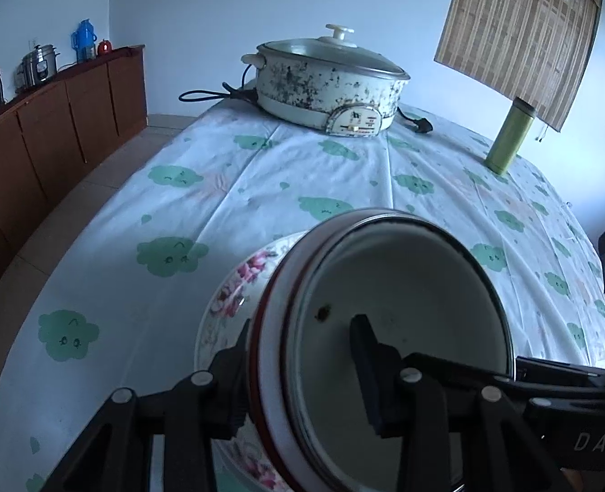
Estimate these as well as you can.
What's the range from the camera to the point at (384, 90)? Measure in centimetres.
37.4 cm
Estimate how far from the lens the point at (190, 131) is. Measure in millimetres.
371 mm
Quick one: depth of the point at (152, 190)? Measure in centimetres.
27.0 cm
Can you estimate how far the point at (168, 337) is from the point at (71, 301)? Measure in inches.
4.0 in
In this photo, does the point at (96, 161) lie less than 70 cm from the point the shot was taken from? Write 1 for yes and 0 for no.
0
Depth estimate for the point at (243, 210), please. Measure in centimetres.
26.8 cm
